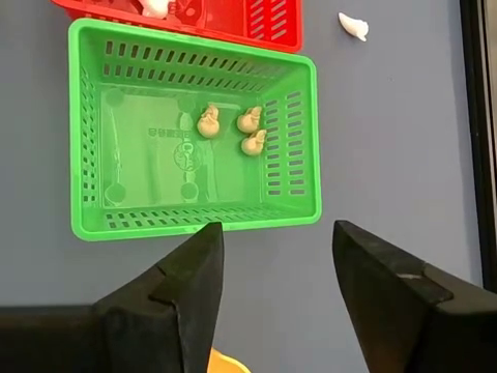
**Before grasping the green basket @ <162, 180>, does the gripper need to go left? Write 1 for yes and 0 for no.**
1

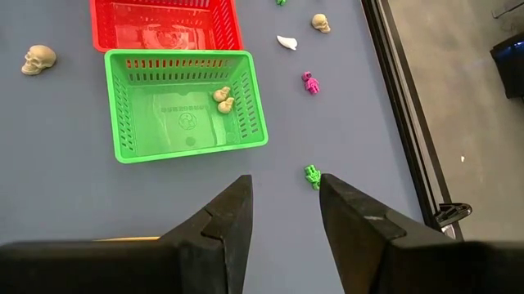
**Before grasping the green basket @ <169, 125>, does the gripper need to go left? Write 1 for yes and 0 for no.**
1

